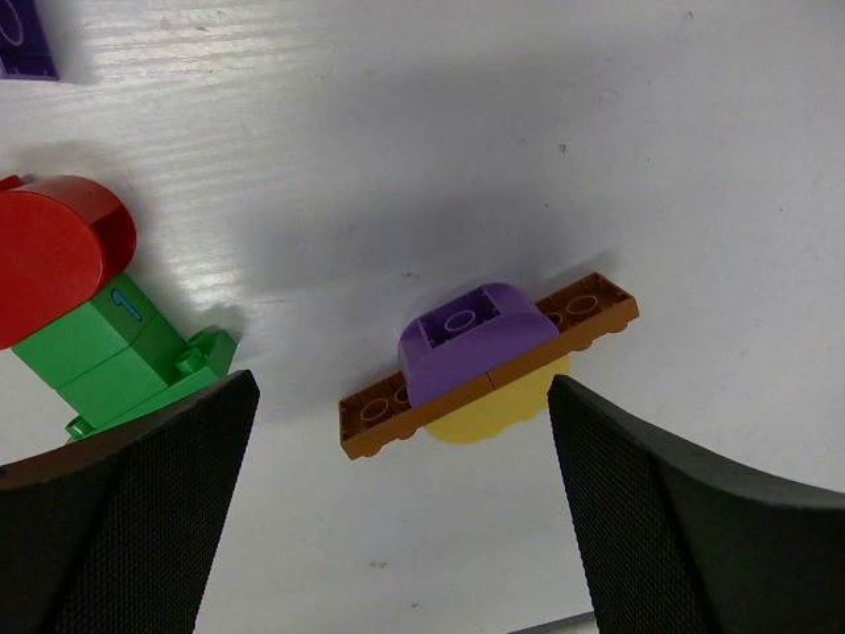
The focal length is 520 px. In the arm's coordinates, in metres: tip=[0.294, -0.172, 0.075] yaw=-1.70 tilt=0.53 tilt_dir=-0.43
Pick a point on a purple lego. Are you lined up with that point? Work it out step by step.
Purple lego: pixel (453, 344)
Spot straight below the gripper: (379, 302)
Offset right in the picture ≈ 0.025 m
Offset up in the picture ≈ -0.007 m
Picture right, in the arm's axes = (cos(yaw), sin(yaw)) = (cos(-1.70), sin(-1.70)) = (-0.129, -0.992)
Picture up, in the arm's axes = (-sin(yaw), cos(yaw)) = (0.992, -0.129)
Move = offset right · picture right + offset up · picture up = 0.025 · (-0.129, -0.992) + (-0.007) · (0.992, -0.129) = (-0.010, -0.024) m
New position = tip + move = (0.294, -0.172) + (-0.010, -0.024) = (0.284, -0.196) m
Length of the move = √((-0.010)² + (-0.024)²) = 0.026 m
Lined up (within 0.02 m)? 0.026 ≥ 0.02, so no
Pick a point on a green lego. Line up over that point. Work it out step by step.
Green lego: pixel (107, 324)
Spot straight below the gripper: (379, 302)
Offset right in the picture ≈ -0.091 m
Offset up in the picture ≈ 0.008 m (measured parallel to the ground, though from here the point appears below the landing spot)
Picture right, in the arm's axes = (cos(yaw), sin(yaw)) = (cos(-1.70), sin(-1.70)) = (-0.129, -0.992)
Picture up, in the arm's axes = (-sin(yaw), cos(yaw)) = (0.992, -0.129)
Move = offset right · picture right + offset up · picture up = -0.091 · (-0.129, -0.992) + 0.008 · (0.992, -0.129) = (0.020, 0.089) m
New position = tip + move = (0.294, -0.172) + (0.020, 0.089) = (0.314, -0.083) m
Length of the move = √(0.020² + 0.089²) = 0.091 m
Already lined up (within 0.02 m)? 0.091 ≥ 0.02, so no
